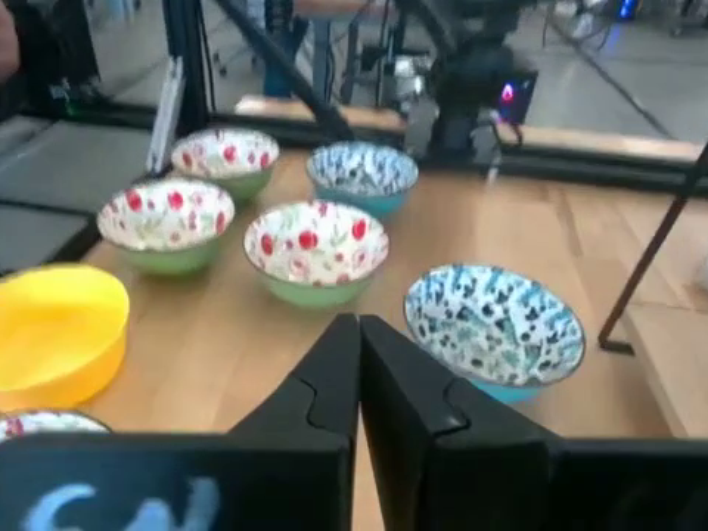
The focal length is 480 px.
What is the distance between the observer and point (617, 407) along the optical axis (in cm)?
35.8

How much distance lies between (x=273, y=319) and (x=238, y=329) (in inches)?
1.21

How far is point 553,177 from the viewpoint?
0.66 meters

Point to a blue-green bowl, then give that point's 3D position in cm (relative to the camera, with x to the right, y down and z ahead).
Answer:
[493,316], at (10.8, 4.0, 39.0)

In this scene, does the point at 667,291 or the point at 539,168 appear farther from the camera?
the point at 539,168

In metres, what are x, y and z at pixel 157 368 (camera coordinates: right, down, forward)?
(-0.146, 0.076, 0.347)

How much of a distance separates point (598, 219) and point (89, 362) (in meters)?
0.55

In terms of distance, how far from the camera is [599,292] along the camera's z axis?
1.542ft

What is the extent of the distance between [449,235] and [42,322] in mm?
393

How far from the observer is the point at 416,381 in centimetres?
7.5

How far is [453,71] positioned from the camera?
57.6 centimetres

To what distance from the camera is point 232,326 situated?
0.39m

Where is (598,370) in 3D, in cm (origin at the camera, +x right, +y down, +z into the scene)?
(18.5, 8.1, 38.6)

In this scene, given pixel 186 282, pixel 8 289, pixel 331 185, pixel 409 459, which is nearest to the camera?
pixel 409 459

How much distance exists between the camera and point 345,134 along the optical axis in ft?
2.24

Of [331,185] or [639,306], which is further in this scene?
[331,185]

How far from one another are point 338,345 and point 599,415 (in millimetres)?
326

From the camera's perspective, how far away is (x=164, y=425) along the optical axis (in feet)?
1.01
